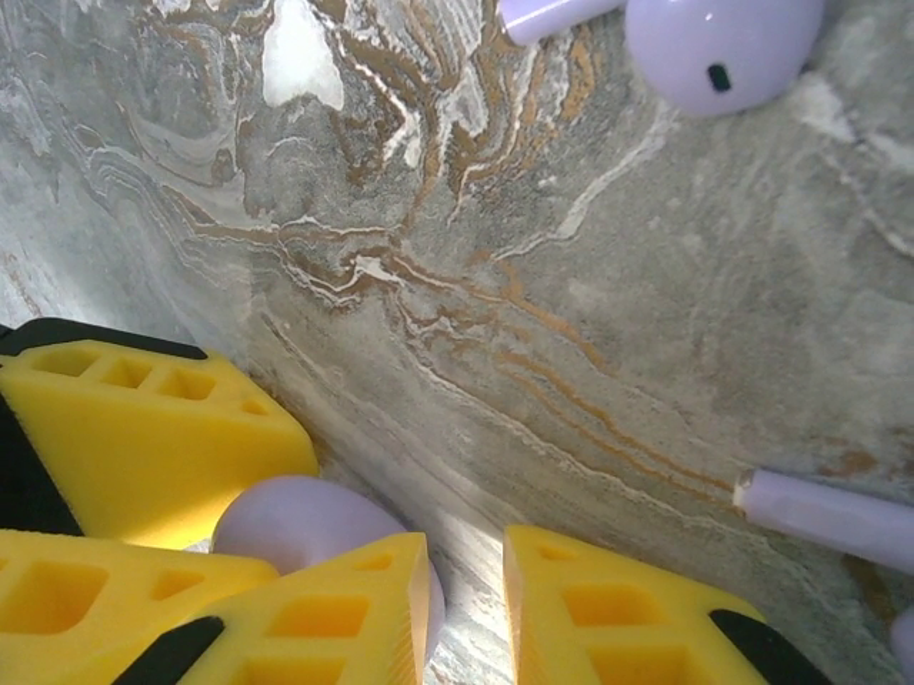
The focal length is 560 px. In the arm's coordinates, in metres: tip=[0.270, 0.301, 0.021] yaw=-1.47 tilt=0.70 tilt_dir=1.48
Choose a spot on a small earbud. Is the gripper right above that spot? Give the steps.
Small earbud: pixel (716, 56)
Where the gripper would land: (489, 533)
Gap right in the image ≈ 0.032 m
Gap up in the image ≈ 0.071 m
Image right, in the arm's axes = (cos(yaw), sin(yaw)) = (cos(-1.47), sin(-1.47)) = (0.101, -0.995)
Image up, in the arm's axes = (-sin(yaw), cos(yaw)) = (0.995, 0.101)
Move = gap right × image right + gap up × image up = 0.032 × (0.101, -0.995) + 0.071 × (0.995, 0.101) = (0.074, -0.025) m
Goal = tip + move = (0.270, 0.301) + (0.074, -0.025) = (0.344, 0.276) m
Length of the move = √(0.074² + (-0.025)²) = 0.078 m
Lined up (within 0.02 m)? 0.078 ≥ 0.02, so no
